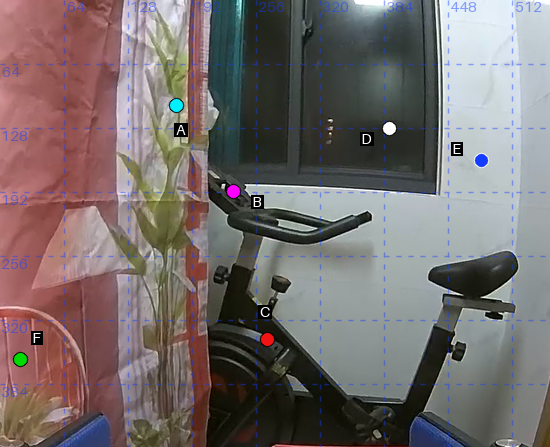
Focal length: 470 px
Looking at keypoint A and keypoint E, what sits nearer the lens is keypoint A.
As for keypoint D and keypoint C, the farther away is keypoint D.
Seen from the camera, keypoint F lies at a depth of 58 cm.
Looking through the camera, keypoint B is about 133 cm away.
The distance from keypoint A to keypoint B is 38 cm.
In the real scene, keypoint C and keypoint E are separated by 87 cm, point to point.
